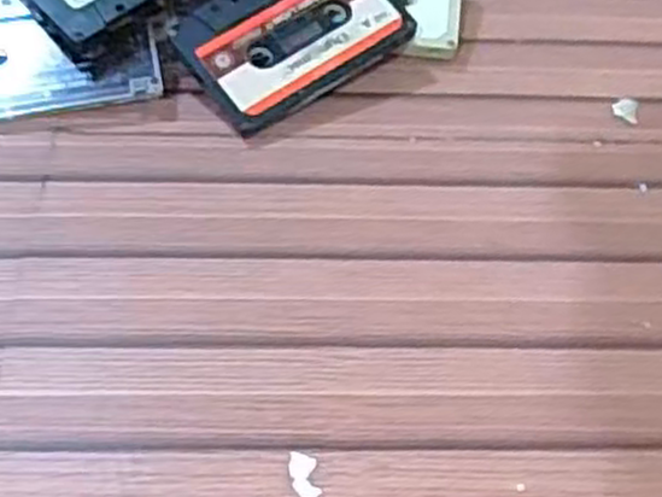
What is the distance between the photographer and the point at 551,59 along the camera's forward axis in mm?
473

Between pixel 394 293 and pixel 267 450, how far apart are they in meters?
0.084

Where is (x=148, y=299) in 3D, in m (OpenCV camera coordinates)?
(-0.070, 0.020, 0.368)

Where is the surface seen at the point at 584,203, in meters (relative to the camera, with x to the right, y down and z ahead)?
(0.108, -0.019, 0.409)

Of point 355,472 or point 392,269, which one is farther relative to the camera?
point 392,269

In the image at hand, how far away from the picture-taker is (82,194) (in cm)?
40.2

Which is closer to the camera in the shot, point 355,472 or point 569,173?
point 355,472

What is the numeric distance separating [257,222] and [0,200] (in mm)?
108

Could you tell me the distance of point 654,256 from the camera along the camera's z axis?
39.1cm

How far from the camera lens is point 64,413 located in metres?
0.331

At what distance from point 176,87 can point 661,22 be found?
0.815ft

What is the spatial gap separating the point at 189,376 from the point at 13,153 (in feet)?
0.469

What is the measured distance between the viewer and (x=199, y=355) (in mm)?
351

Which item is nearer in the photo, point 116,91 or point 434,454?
point 434,454

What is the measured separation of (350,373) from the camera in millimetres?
347

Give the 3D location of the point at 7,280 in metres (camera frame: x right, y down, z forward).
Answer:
(-0.125, 0.012, 0.370)

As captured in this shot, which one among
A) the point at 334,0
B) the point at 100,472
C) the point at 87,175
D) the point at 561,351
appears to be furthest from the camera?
the point at 334,0

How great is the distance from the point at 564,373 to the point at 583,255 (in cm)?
6.0

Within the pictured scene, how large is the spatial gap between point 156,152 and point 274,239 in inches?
2.82

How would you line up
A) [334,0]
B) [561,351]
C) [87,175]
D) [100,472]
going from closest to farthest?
[100,472] < [561,351] < [87,175] < [334,0]

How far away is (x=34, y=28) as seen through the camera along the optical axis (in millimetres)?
444

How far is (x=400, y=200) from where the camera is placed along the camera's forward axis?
40.2 cm

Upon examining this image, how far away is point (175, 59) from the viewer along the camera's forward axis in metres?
0.443
